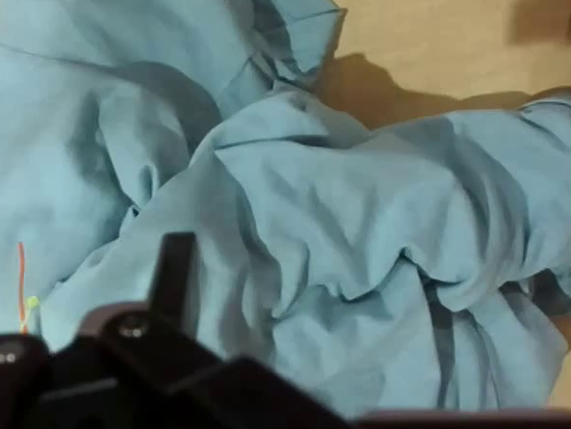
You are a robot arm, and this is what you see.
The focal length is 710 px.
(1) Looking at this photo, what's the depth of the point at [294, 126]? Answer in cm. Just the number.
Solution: 31.4
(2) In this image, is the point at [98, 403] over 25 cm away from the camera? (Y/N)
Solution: N
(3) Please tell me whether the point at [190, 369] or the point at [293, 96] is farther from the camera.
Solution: point at [293, 96]
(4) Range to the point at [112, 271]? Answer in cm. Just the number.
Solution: 28.5
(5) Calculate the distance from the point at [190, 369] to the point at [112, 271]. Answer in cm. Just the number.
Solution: 19.2
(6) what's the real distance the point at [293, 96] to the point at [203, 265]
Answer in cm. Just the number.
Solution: 8.7
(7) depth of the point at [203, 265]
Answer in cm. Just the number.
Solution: 28.9
